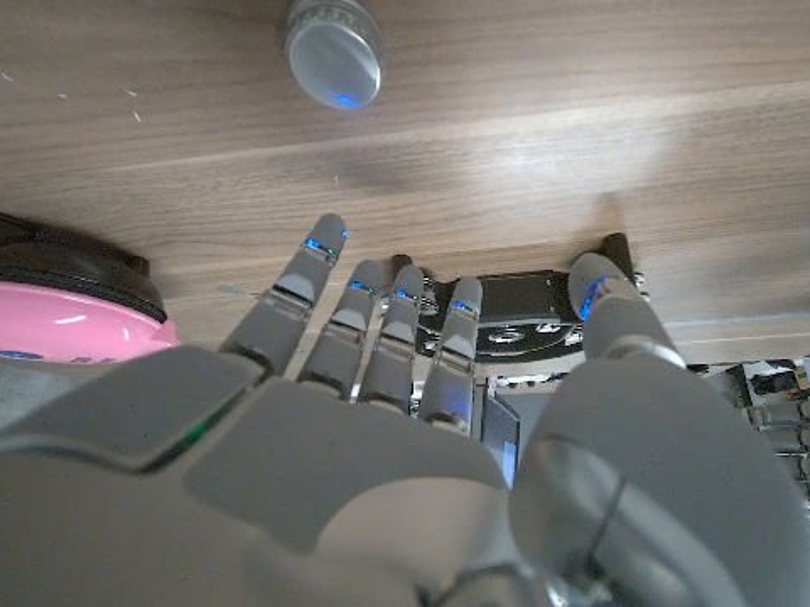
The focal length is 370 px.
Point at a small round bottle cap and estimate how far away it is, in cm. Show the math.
Position in the image: (333, 31)
Edge pixels: (287, 54), (382, 54)
Apparent size = 382 - 287 = 95 px
Real size ≈ 3.5 cm
Depth = focal length · real size / apparent size = 370 · 3.5 / 95 = 13.6 cm
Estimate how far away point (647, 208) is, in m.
0.258
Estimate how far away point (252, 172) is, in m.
0.216
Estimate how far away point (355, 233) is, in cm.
27.5
